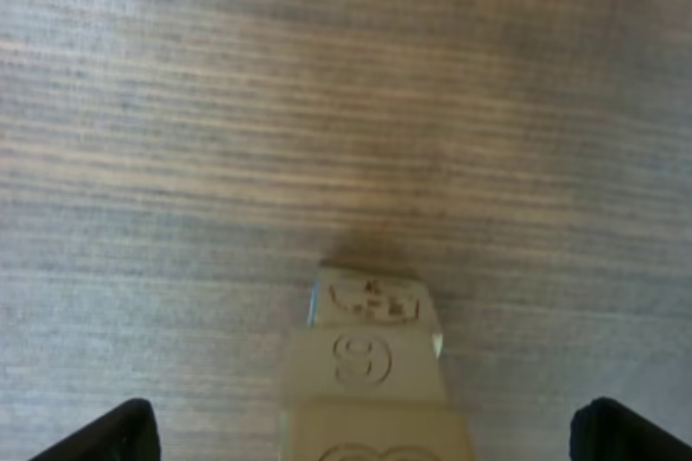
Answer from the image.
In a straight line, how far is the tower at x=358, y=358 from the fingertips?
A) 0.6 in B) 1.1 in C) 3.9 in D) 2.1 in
A
